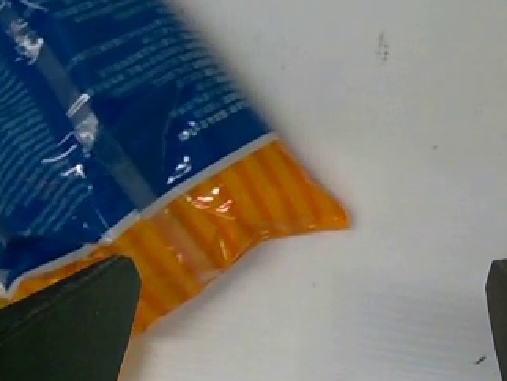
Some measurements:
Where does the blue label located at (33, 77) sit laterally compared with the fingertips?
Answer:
13.6 centimetres left.
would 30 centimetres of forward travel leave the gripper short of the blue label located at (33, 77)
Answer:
No.
